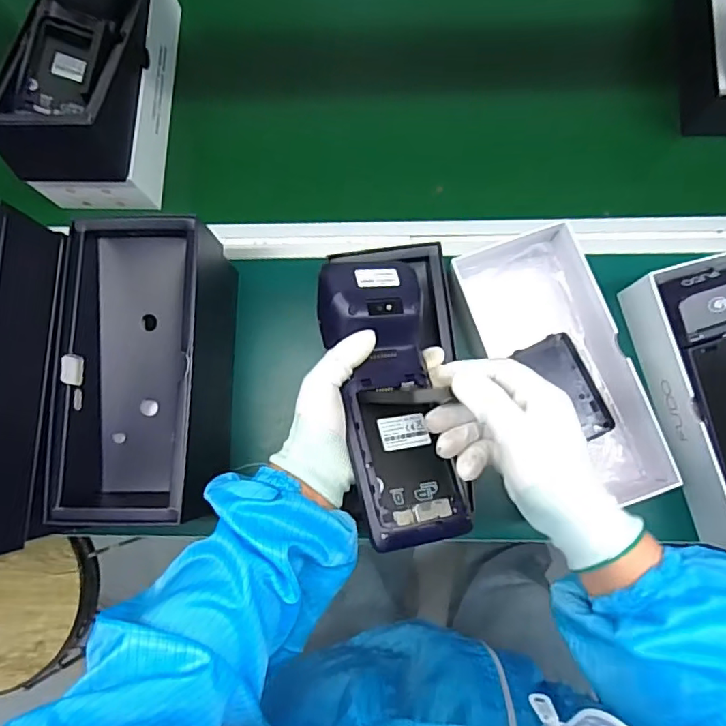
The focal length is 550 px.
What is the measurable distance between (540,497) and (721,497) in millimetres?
264

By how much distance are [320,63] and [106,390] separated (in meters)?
0.564

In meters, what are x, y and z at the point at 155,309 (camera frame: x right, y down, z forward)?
(-0.187, -0.048, 0.492)

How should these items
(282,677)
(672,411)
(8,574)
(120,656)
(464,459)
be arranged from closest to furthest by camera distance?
(120,656)
(464,459)
(282,677)
(672,411)
(8,574)

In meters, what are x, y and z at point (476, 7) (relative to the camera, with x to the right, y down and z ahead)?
(0.162, -0.509, 0.785)

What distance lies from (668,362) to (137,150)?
561 millimetres

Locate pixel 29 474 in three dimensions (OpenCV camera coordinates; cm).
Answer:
(-25.8, 8.6, 42.2)

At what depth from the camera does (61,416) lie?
0.442 meters

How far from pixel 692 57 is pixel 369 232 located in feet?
1.254

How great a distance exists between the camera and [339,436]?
1.342 ft

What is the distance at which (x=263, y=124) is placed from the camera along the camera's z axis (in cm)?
78.3

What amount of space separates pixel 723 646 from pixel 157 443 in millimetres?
433

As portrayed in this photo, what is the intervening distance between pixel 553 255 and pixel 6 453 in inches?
20.21

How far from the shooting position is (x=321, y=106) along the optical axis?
817mm

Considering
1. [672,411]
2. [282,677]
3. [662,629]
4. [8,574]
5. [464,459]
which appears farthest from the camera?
[8,574]

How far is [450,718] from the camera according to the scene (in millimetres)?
381

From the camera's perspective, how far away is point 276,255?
0.601 metres

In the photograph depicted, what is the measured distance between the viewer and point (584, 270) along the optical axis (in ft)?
1.695

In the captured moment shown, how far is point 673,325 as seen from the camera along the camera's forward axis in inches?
19.92

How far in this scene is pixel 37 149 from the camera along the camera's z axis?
0.513 m

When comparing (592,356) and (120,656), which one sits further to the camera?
(592,356)

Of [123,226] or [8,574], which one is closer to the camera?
[123,226]
